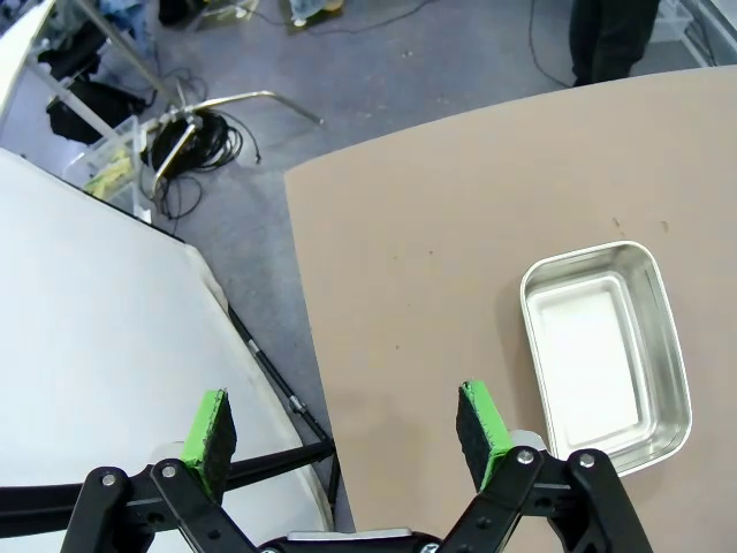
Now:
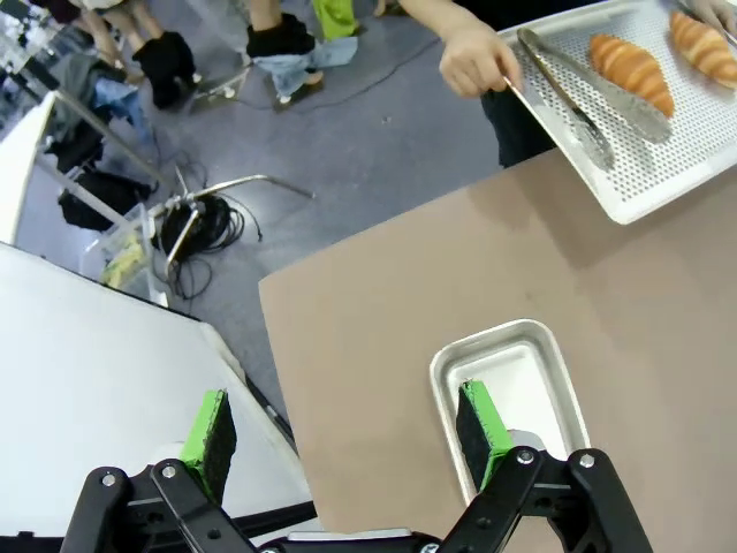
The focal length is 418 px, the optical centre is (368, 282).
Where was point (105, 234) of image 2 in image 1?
[92, 147]
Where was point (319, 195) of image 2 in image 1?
[327, 121]
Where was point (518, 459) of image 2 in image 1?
on the gripper
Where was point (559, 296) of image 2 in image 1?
[648, 227]
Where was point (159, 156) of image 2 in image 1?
[158, 71]
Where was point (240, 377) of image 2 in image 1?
[222, 306]
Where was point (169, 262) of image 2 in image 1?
[157, 178]
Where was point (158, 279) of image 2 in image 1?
[144, 195]
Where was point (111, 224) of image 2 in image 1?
[99, 136]
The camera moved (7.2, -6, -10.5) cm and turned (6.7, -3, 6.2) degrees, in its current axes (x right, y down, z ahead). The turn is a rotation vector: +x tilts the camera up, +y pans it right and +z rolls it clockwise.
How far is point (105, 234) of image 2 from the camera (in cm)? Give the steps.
In image 1: (92, 147)
Lens distortion: too large to triangulate
Depth by eye: about 189.5 cm
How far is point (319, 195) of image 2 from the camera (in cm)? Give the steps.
In image 1: (327, 121)
Lens distortion: too large to triangulate
Depth by eye: about 168.5 cm
